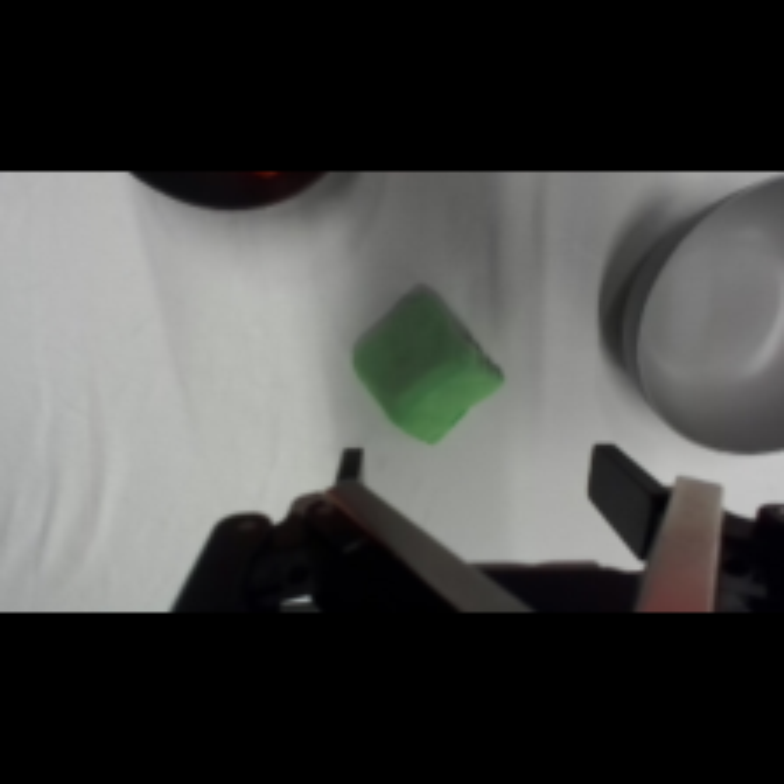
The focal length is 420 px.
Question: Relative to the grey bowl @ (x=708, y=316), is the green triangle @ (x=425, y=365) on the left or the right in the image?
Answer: left

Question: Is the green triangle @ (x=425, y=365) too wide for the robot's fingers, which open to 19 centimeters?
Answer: No

